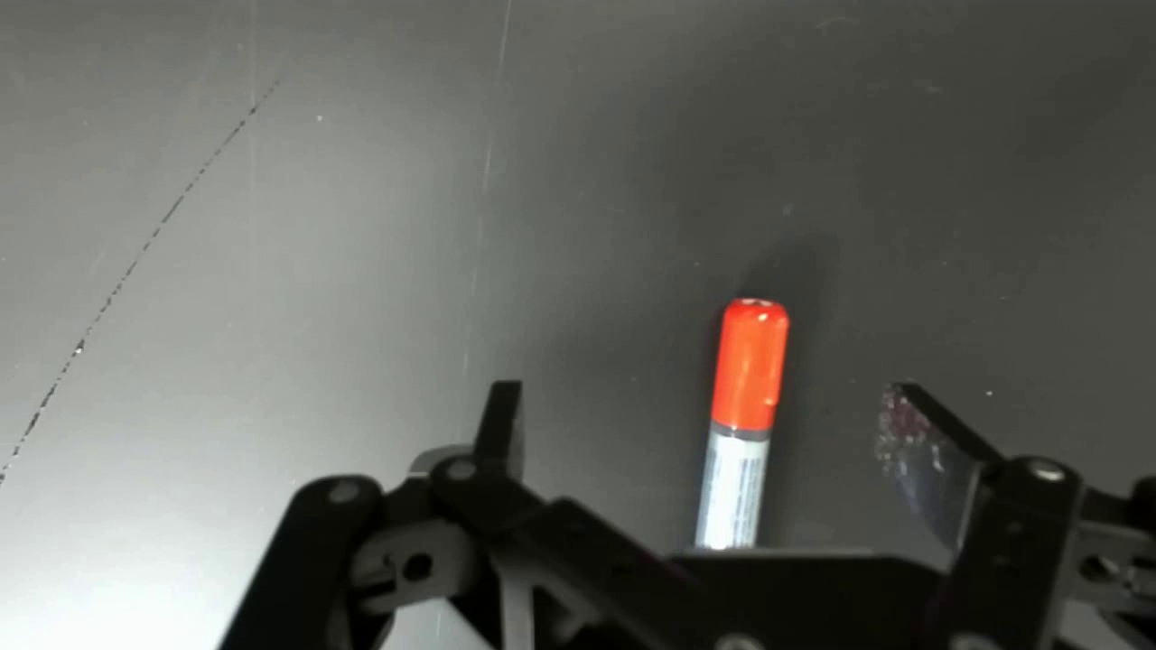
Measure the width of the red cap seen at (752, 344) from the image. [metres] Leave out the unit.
0.018
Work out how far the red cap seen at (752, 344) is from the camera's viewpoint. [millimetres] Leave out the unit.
188
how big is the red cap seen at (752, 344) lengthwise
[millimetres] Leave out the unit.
37
